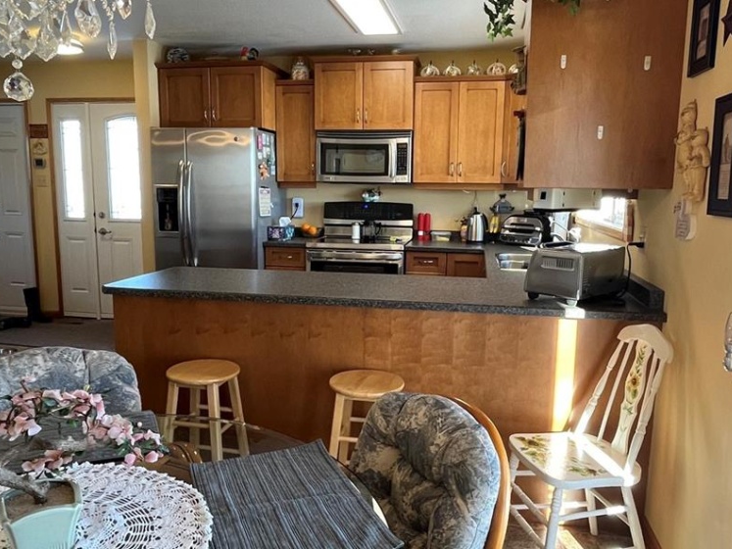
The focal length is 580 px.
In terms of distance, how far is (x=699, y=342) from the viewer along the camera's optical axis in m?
1.90

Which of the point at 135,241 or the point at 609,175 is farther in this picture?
the point at 135,241

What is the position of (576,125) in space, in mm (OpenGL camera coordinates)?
(859, 606, -2377)

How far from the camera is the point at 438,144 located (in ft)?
15.6

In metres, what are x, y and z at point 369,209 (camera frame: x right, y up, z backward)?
(0.03, 0.58, -5.19)

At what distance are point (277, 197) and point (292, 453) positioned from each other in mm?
3811

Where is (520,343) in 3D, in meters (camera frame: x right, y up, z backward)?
(0.65, -0.29, -2.43)

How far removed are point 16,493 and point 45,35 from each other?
5.82 ft

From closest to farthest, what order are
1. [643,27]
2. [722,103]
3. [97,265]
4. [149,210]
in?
[722,103] < [643,27] < [149,210] < [97,265]

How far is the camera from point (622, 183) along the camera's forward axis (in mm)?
2348

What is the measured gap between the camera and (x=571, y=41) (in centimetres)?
233

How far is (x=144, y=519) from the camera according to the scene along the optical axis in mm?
1160

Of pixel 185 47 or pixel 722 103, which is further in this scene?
pixel 185 47

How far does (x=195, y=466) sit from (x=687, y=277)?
1719mm

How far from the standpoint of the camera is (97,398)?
1.04 metres

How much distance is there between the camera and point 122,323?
9.04 ft

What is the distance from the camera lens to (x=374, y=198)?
206 inches

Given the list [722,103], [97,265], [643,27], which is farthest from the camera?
[97,265]

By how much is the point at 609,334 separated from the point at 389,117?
292 centimetres

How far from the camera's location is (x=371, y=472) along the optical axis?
151 cm

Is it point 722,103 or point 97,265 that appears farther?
point 97,265

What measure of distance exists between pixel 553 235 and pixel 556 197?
1.59 meters

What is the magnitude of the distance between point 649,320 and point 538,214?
2.43 meters
